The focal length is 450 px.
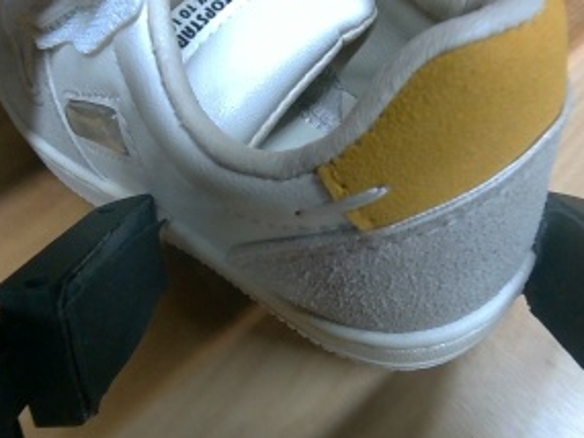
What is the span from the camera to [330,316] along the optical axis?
0.265 ft

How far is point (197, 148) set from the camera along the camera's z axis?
0.080 meters

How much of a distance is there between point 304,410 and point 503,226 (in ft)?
0.220

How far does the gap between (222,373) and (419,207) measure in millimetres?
73

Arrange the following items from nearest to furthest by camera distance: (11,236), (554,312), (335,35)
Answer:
(554,312) < (335,35) < (11,236)

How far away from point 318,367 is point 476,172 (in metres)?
0.070

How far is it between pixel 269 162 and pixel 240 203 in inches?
0.42

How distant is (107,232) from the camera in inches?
3.15

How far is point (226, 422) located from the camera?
0.107 metres

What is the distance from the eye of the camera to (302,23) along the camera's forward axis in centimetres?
10.5

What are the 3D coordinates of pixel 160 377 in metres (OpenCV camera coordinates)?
(-0.033, 0.040, 0.112)

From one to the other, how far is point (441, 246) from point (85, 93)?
0.252ft

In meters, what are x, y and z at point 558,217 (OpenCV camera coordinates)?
(0.051, 0.000, 0.083)

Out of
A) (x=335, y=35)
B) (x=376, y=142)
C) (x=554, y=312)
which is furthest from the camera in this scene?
(x=335, y=35)

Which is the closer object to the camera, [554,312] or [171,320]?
[554,312]

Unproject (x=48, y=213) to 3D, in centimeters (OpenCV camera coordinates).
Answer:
(-7.2, -0.1, 13.4)

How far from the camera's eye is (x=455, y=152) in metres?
0.061

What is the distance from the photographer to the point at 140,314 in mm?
86

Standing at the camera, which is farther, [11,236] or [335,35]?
[11,236]

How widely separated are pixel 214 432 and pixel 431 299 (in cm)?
6.5

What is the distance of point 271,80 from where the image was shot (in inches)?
3.99

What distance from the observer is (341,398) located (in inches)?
4.30

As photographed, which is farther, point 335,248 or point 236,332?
point 236,332
